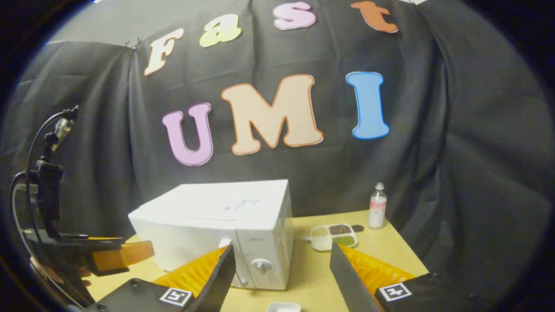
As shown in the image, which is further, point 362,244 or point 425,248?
point 425,248

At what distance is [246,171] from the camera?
76.1 centimetres

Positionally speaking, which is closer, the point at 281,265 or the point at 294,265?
the point at 281,265

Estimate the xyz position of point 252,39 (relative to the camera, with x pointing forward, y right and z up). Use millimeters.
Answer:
(664, -107, 585)

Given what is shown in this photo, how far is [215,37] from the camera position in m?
0.683

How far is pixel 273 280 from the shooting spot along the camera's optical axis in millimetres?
332

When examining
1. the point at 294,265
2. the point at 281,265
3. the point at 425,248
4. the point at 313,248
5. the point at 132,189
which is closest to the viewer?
the point at 281,265

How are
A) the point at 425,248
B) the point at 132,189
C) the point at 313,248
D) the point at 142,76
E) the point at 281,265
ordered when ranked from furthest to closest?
1. the point at 132,189
2. the point at 142,76
3. the point at 425,248
4. the point at 313,248
5. the point at 281,265

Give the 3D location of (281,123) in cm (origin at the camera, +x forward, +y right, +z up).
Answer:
(70.2, 1.3, 14.1)

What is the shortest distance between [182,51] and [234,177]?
30.49 inches

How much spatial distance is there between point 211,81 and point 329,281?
914 mm

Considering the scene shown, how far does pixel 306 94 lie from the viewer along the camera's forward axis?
668 millimetres

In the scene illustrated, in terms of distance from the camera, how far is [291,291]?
0.349 metres

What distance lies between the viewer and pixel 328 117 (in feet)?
2.217

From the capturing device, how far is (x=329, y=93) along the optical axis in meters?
0.657

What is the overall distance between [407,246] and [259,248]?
464 mm

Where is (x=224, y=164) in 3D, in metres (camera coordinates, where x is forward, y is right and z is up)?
(0.769, -0.221, -0.037)

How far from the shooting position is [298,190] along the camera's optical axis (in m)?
0.744

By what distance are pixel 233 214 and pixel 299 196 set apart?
420mm

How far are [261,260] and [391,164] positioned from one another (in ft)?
2.089

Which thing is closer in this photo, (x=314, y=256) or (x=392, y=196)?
(x=314, y=256)

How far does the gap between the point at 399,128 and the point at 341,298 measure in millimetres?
704

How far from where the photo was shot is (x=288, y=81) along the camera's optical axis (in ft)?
2.195
